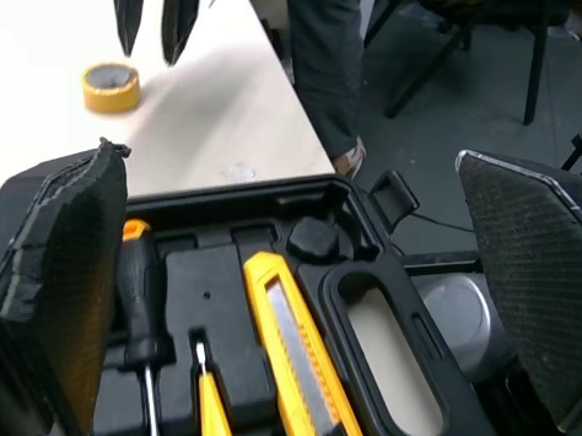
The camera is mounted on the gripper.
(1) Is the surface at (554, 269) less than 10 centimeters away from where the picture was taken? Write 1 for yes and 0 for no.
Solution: 1
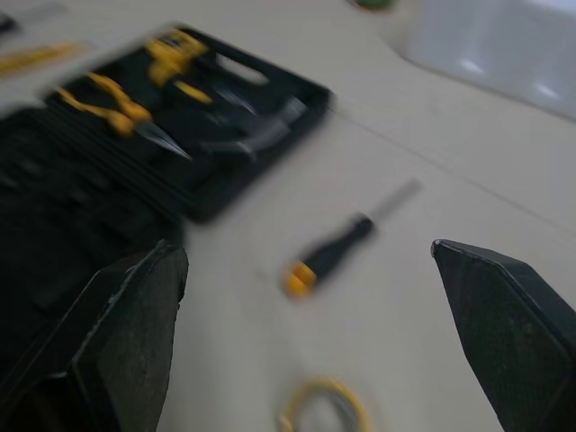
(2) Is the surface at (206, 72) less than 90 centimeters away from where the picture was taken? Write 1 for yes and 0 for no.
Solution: 1
